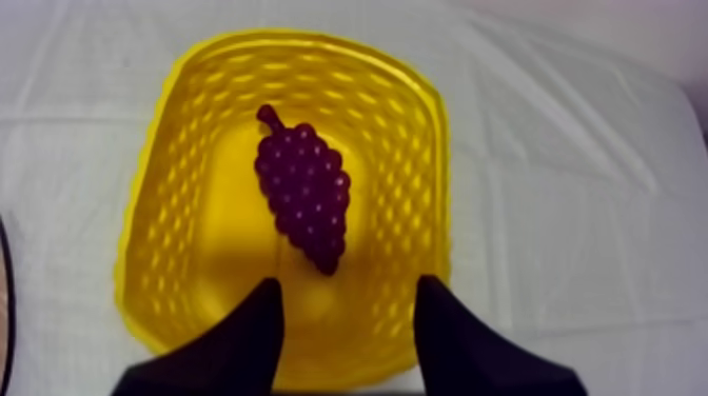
distance camera pixel 120,310
Report lengths in inches. Format: JSON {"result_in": 6.7}
distance camera pixel 299,291
Report lengths in inches. Format: JSON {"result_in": 11.7}
distance camera the basket at 149,242
Report lengths in inches. Format: JSON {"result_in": 8.1}
distance camera pixel 415,155
Report lengths in inches. Format: JSON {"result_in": 11.3}
distance camera pixel 467,226
Report lengths in inches. Format: JSON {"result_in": 13.7}
distance camera pixel 240,141
Report lengths in inches. Format: JSON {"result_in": 12.6}
